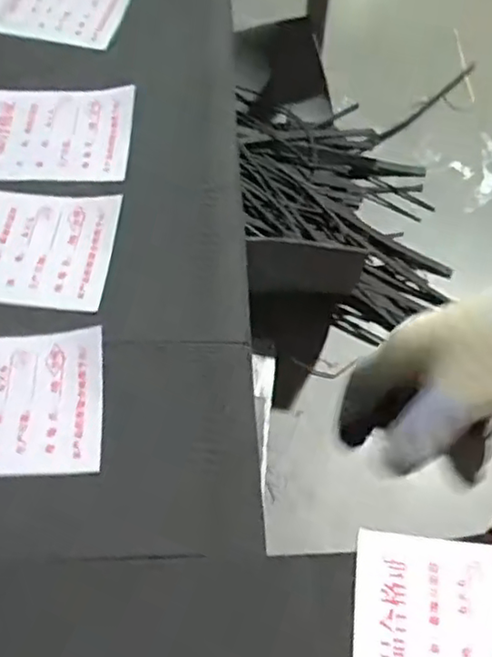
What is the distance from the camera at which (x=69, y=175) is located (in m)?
0.40

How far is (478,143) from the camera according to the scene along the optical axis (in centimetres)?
161.4

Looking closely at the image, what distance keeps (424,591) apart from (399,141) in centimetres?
145.1

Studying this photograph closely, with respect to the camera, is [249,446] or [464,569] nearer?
[464,569]

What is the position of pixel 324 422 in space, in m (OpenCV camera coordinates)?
(0.160, 0.191, 1.314)

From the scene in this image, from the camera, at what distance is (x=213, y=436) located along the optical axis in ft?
1.20

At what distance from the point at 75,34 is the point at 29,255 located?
0.628ft

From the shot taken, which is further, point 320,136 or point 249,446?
point 320,136

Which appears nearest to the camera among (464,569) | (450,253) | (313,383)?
(464,569)

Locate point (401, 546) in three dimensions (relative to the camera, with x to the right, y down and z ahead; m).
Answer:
(0.073, 0.102, 0.300)

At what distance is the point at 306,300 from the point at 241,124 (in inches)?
17.33

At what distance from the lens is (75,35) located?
460 mm

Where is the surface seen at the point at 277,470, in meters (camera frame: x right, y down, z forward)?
(0.062, 0.282, 1.278)

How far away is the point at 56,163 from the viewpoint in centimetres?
40.6

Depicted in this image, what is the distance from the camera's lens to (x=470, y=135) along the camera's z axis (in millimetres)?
1624

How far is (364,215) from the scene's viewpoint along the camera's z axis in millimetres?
1503

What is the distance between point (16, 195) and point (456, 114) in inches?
60.36

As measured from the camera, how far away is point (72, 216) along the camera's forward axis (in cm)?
38.2

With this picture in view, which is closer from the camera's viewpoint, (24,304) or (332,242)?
(24,304)

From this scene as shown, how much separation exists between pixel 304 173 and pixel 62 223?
117.8 cm

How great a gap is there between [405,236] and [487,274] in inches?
7.97

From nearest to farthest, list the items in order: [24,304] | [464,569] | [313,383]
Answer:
[464,569], [24,304], [313,383]

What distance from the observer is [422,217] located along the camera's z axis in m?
1.53
